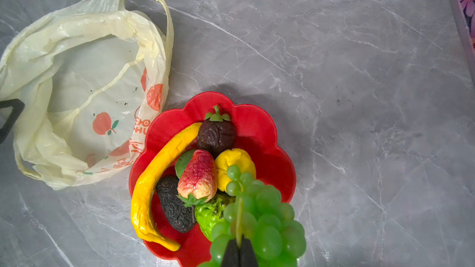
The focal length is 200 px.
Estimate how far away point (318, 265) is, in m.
0.30
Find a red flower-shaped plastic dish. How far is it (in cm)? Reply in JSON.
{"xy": [257, 133], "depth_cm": 31.6}
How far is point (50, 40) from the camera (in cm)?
32.2
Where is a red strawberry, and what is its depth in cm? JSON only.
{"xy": [198, 180], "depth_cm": 24.2}
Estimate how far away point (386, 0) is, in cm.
34.3
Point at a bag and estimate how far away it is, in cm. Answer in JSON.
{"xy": [84, 64], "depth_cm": 43.2}
